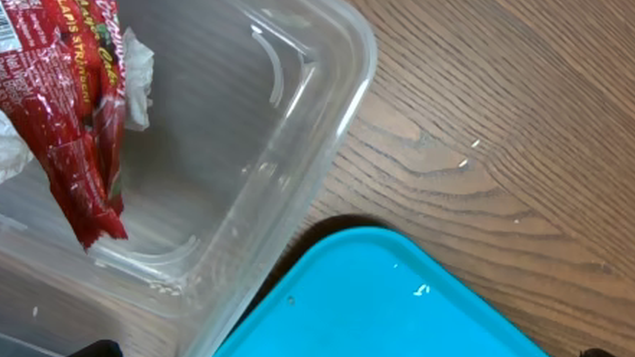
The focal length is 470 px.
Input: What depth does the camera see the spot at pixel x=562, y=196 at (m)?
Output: 0.312 m
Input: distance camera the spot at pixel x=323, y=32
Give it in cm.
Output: 27.1 cm
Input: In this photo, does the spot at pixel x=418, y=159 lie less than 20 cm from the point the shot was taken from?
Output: no
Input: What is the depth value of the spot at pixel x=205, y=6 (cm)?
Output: 26.0 cm
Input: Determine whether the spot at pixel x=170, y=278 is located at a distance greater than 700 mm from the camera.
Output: no
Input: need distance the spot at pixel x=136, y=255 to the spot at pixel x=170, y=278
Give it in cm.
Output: 2.4 cm
